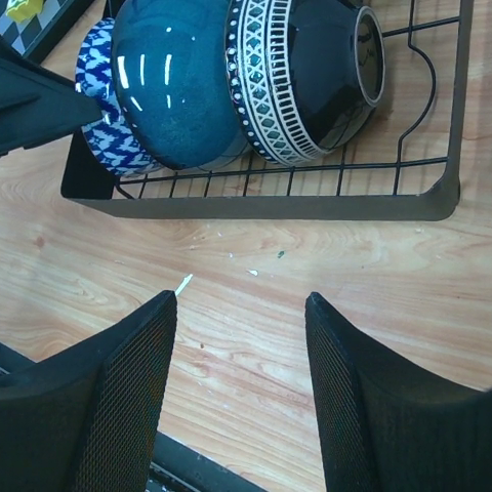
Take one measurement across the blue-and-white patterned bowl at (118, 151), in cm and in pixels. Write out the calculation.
True size ≈ 9.4 cm
Opposite edges: (85, 38), (130, 174)
Size in the image = √((130 - 85)² + (174 - 38)²) = 143 px
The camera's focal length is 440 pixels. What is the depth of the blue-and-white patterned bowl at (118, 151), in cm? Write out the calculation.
Depth = focal length × true size / size in the image = 440 × 9.4 / 143 = 28.9 cm
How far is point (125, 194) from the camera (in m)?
0.40
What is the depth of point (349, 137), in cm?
26.3
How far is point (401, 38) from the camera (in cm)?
30.6
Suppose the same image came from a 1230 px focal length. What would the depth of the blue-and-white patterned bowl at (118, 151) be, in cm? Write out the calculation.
Depth = focal length × true size / size in the image = 1230 × 9.4 / 143 = 80.9 cm
